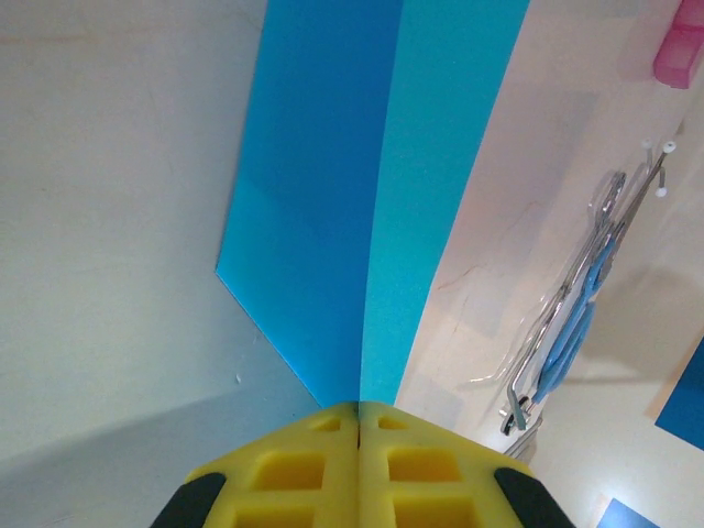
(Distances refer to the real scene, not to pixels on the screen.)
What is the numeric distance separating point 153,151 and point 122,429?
59 mm

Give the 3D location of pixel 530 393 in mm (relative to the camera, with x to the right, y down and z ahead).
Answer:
(192, 140, 464)

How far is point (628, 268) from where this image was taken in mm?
611

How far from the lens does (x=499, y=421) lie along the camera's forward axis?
407 mm

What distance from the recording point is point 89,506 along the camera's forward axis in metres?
0.093

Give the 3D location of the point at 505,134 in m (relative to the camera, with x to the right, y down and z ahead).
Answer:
(0.061, -0.051, 0.172)

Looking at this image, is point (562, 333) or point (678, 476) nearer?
point (562, 333)

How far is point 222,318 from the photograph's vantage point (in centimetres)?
10.0

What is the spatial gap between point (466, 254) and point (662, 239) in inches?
21.54

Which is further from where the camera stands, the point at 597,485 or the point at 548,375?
the point at 597,485

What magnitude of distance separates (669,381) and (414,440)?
674 millimetres

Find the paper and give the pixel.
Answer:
(363, 187)

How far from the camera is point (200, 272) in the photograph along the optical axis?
0.090m

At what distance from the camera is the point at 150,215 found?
0.077 m

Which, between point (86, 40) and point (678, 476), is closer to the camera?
point (86, 40)

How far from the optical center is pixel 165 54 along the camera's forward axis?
0.069m

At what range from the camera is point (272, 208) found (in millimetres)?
85

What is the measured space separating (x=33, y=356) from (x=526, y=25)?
17.2cm
